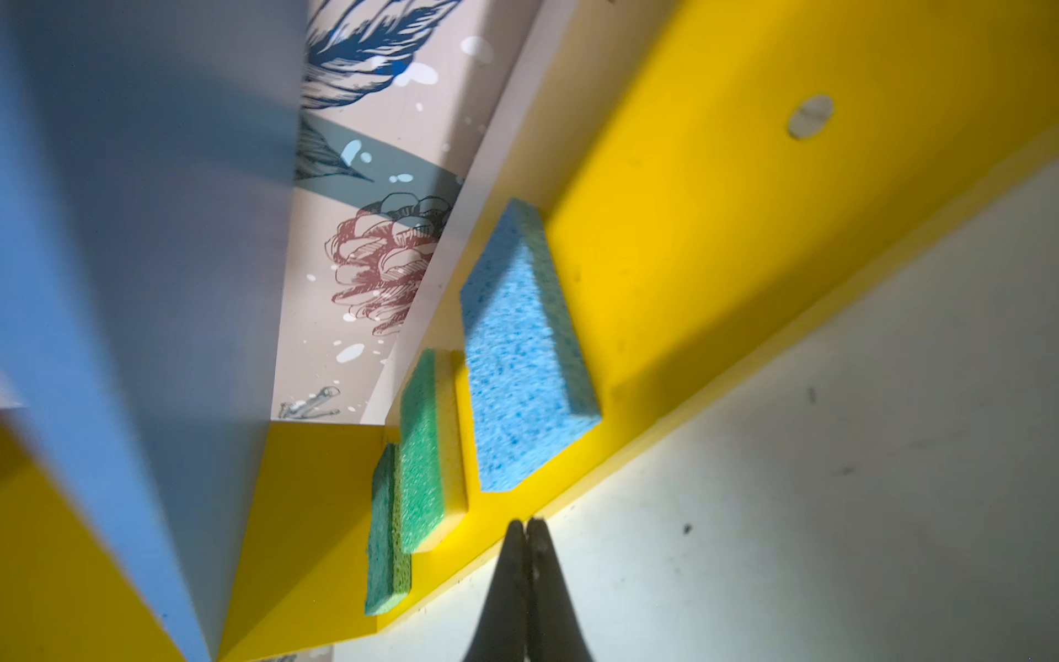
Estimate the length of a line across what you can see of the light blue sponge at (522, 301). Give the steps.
Real size ≈ 12.3 cm
Endpoints: (511, 201), (542, 465)
Apparent size = √((542 − 511)² + (465 − 201)²) = 266 px
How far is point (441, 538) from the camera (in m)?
0.24
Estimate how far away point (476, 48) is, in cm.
32.5
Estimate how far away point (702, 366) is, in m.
0.10
